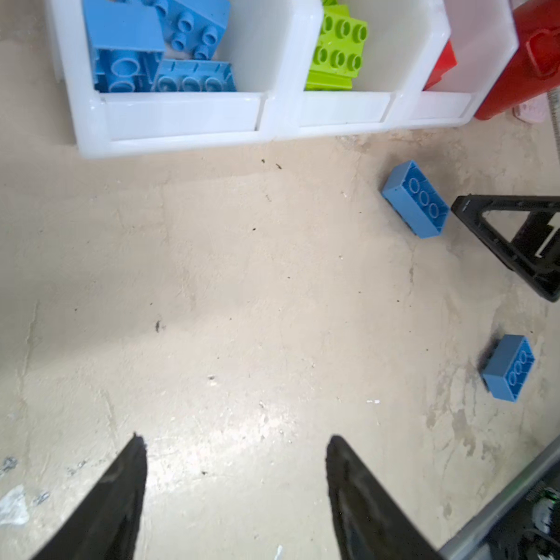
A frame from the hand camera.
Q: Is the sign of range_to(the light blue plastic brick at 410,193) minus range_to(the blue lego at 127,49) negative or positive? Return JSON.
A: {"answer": "positive"}
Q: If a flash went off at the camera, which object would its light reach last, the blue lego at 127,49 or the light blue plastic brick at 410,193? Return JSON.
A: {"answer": "the light blue plastic brick"}
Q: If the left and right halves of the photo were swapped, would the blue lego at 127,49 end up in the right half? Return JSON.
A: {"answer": "yes"}
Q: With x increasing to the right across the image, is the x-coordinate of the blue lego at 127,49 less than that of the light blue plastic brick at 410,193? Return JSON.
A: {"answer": "yes"}
